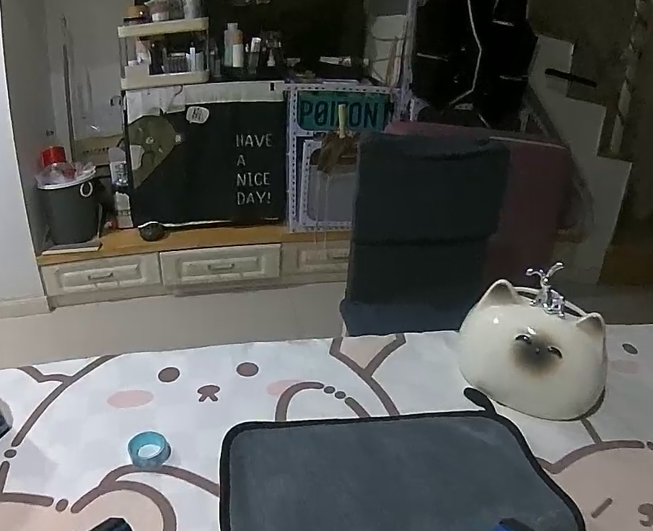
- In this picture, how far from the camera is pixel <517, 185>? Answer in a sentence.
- Pixel <517, 185> lies at roughly 195.3 cm from the camera.
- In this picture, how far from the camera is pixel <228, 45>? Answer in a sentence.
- Pixel <228, 45> lies at roughly 190.4 cm from the camera.
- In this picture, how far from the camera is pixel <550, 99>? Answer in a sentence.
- Pixel <550, 99> lies at roughly 205.1 cm from the camera.
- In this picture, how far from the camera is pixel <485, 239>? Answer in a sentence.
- Pixel <485, 239> lies at roughly 136.8 cm from the camera.
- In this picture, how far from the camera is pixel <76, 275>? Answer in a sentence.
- Pixel <76, 275> lies at roughly 204.1 cm from the camera.
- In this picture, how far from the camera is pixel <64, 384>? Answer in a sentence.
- Pixel <64, 384> lies at roughly 55.0 cm from the camera.
